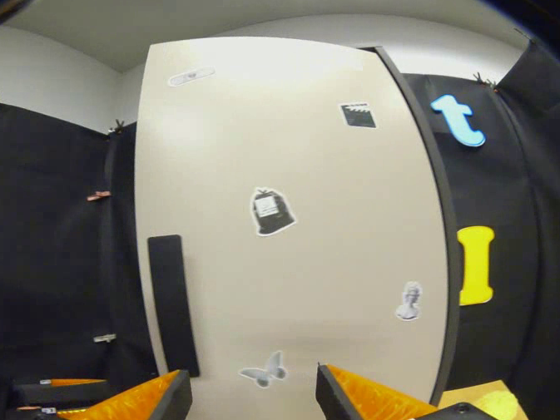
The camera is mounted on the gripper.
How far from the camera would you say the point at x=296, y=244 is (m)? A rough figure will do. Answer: Roughly 0.29 meters.
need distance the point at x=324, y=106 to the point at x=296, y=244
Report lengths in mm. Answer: Roughly 205 millimeters.
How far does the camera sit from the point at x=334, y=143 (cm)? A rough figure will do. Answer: Roughly 31 centimeters.
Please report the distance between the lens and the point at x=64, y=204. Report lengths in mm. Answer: Roughly 831 millimeters.
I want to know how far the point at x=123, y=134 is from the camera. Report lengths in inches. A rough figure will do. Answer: Roughly 43 inches.
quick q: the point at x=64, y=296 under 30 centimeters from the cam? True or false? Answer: False.
